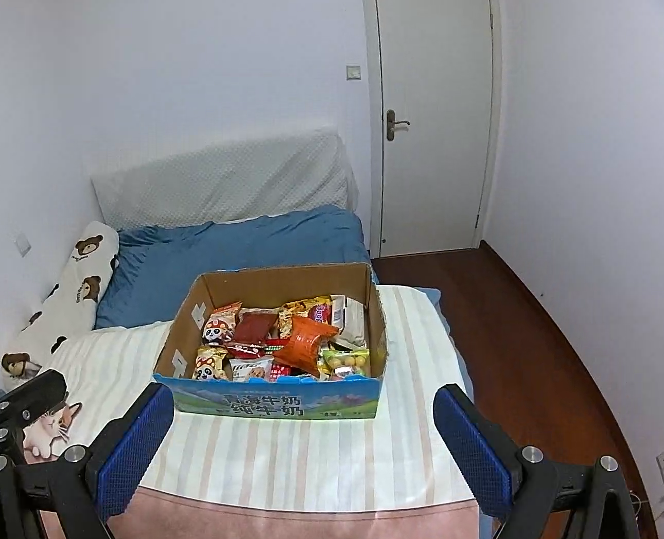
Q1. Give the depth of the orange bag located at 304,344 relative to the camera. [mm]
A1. Around 501 millimeters.

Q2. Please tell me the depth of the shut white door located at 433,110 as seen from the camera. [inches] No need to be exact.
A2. Around 62 inches.

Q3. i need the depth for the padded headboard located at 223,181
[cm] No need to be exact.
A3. Around 174 centimeters.

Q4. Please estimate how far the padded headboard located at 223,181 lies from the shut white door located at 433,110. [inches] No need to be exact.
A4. Around 50 inches.

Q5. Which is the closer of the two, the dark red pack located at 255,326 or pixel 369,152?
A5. The dark red pack located at 255,326.

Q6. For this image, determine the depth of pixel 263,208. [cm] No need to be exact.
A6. Around 186 centimeters.

